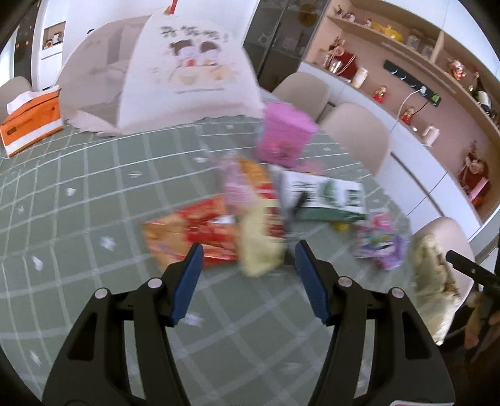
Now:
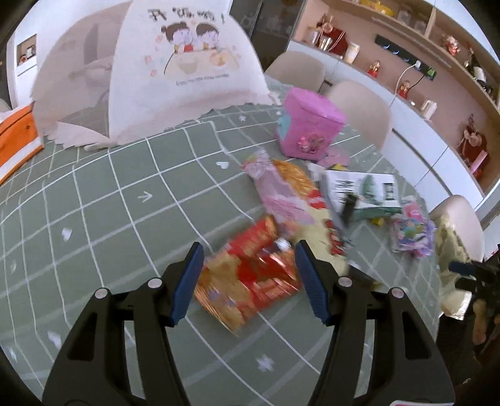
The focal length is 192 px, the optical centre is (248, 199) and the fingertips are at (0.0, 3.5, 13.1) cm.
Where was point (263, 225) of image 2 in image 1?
[212, 202]
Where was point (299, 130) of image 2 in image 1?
[270, 136]
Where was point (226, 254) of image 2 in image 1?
[175, 216]
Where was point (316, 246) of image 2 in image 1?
[251, 226]
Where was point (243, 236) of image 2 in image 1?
[192, 206]
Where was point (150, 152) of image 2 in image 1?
[147, 143]
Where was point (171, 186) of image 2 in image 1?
[158, 169]
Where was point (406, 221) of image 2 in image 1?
[371, 230]
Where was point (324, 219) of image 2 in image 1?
[267, 207]
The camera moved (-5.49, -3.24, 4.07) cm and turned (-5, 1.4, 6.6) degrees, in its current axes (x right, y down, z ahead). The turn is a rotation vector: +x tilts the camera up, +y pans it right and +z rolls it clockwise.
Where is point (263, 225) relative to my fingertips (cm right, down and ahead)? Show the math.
Match in image 1: (212, 202)
Lens distortion: small
With the camera's turn undone = (212, 202) rotated by (5, -1.4, -6.6) degrees = (207, 190)
Parallax in x = 207 - 263 = -56 px
Pixels from centre = 207 - 248 = -41 px
Depth = (focal length × move right - pixels from centre × move ahead) / parallax = (192 × (-5.49) - (-41) × 4.07) / (-56) = (-1054.08 - (-166.87)) / (-56) = -887.21 / (-56) = 15.8 cm
Right of the camera = (x - centre x) × depth / focal length = (263 - 248) × 15.8 / 192 = 1.2 cm
Down from the camera = (y - centre y) × depth / focal length = (225 - 199) × 15.8 / 192 = 2.1 cm
Offset = (right, down, depth) - fingertips = (1.2, 2.1, 15.8) - (0.0, 3.5, 13.1) = (1.2, -1.4, 2.7) cm
Between the fingers? no
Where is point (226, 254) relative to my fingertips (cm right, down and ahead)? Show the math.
Match in image 1: (175, 216)
Lens distortion: small
With the camera's turn undone = (175, 216) rotated by (5, -1.4, -6.6) degrees = (172, 208)
Parallax in x = 172 - 226 = -54 px
Pixels from centre = 172 - 248 = -76 px
Depth = (focal length × move right - pixels from centre × move ahead) / parallax = (192 × (-5.49) - (-76) × 4.07) / (-54) = (-1054.08 - (-309.32)) / (-54) = -744.76 / (-54) = 13.8 cm
Right of the camera ≈ -1.6 cm
Down from the camera ≈ 4.1 cm
Offset = (right, down, depth) - fingertips = (-1.6, 4.1, 13.8) - (0.0, 3.5, 13.1) = (-1.6, 0.6, 0.7) cm
Between the fingers? yes
